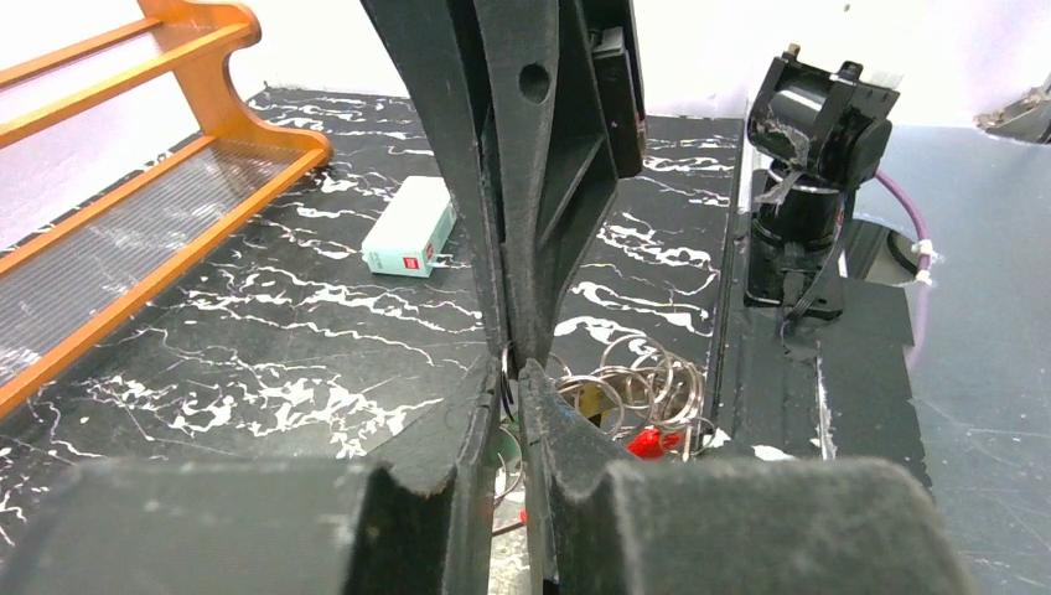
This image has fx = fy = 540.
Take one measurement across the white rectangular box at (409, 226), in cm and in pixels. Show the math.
True size ≈ 6.4 cm
Edges: (382, 213), (444, 243)
Size in the image = √((444 - 382)² + (243 - 213)²) = 69 px
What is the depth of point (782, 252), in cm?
44.2
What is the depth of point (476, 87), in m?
0.14
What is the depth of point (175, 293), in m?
0.48
